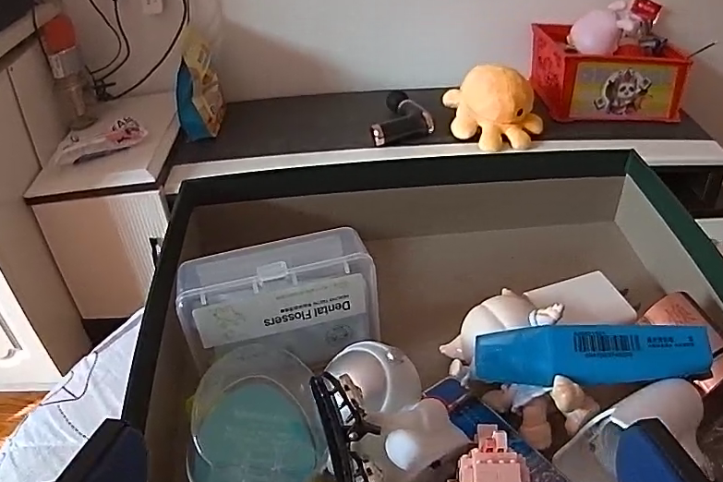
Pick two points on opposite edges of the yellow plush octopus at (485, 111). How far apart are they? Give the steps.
True size ≈ 17.3 cm
Edge pixels: (451, 121), (535, 97)
Size in pixels = √((535 − 451)² + (121 − 97)²) = 87 px
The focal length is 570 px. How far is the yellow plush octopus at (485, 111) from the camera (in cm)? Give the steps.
Distance = focal length × true size ÷ size in pixels = 570 × 17.3 ÷ 87 = 113.3 cm
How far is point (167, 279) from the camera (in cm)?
25.7
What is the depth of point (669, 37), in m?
1.256
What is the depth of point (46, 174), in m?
1.003
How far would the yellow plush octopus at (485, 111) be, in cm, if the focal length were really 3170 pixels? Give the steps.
Distance = focal length × true size ÷ size in pixels = 3170 × 17.3 ÷ 87 = 630.4 cm
